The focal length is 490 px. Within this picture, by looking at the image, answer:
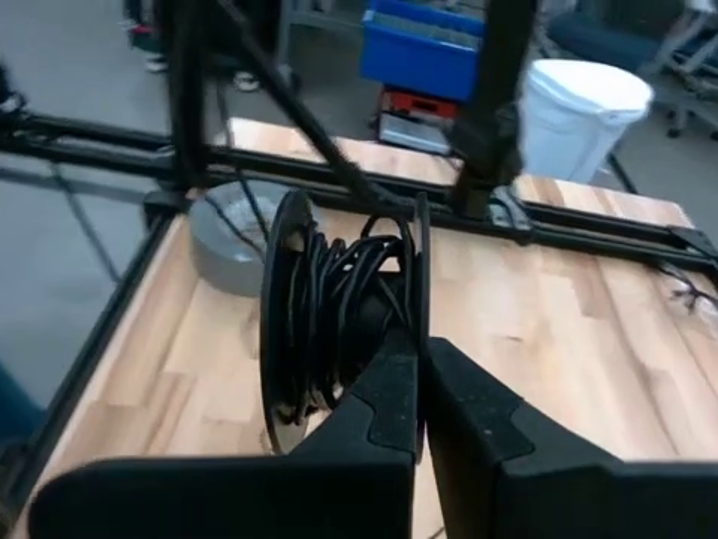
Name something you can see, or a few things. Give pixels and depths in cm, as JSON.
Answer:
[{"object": "grey tape roll", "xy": [226, 247], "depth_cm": 47.9}]

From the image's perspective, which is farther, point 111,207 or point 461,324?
point 111,207

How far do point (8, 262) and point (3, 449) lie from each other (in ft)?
4.418

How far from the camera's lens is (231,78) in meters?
2.452

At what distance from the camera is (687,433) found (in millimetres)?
471

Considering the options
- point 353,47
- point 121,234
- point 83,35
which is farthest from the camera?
point 353,47

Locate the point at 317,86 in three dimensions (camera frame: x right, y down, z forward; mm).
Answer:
(-215, -969, 2568)

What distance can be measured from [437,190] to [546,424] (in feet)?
2.052

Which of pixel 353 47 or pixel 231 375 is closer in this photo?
pixel 231 375

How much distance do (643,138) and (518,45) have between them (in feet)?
9.762

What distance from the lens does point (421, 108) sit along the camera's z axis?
2.100 metres

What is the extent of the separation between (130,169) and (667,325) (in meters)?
0.690

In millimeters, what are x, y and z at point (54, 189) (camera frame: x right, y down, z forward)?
(-1037, -273, 1674)

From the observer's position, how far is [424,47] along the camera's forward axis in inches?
72.33

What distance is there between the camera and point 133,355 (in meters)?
0.433

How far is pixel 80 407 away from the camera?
391 millimetres

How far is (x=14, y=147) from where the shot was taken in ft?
1.944

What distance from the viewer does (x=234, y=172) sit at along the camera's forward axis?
0.626 meters
